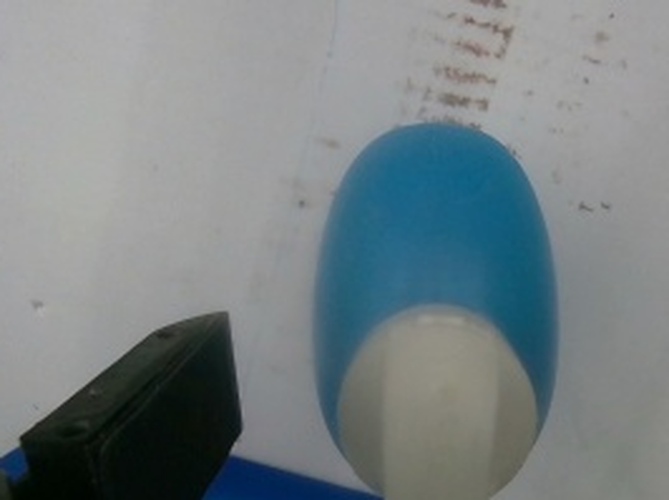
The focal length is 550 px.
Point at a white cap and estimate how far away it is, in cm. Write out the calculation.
Position in the image: (438, 398)
Opposite edges: (380, 325), (486, 496)
Apparent size = sqrt((486 - 380)^2 + (496 - 325)^2) = 201 px
Physical size: about 3.2 cm
Distance = focal length * physical size / apparent size = 550 * 3.2 / 201 = 8.8 cm
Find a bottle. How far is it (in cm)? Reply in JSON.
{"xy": [433, 290], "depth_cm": 10.0}
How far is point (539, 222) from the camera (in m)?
0.265
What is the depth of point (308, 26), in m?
0.249
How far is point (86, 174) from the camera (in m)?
0.266
